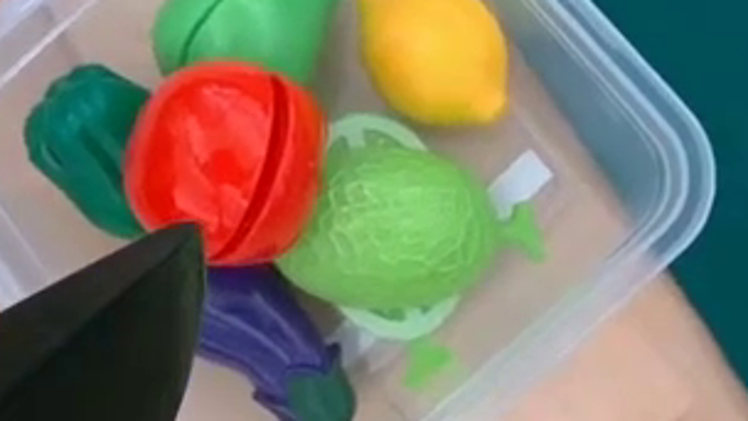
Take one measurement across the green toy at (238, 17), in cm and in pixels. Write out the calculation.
Real size ≈ 5.2 cm
Opposite edges: (159, 13), (331, 23)
Size in the image = √((331 - 159)² + (23 - 13)²) = 172 px
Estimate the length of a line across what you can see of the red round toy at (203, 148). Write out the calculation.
Real size ≈ 4.8 cm
Opposite edges: (142, 118), (313, 204)
Size in the image = √((313 - 142)² + (204 - 118)²) = 191 px
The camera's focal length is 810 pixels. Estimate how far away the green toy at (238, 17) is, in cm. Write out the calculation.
Depth = focal length · real size / size in the image = 810 · 5.2 / 172 = 24.5 cm
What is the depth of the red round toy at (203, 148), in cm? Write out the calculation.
Depth = focal length · real size / size in the image = 810 · 4.8 / 191 = 20.4 cm
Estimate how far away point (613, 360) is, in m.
0.261
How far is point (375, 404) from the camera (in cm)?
26.4
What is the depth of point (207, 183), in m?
0.198
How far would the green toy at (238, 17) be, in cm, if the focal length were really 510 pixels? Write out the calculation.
Depth = focal length · real size / size in the image = 510 · 5.2 / 172 = 15.4 cm
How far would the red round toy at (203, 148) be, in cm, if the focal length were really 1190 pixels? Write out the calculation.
Depth = focal length · real size / size in the image = 1190 · 4.8 / 191 = 29.9 cm
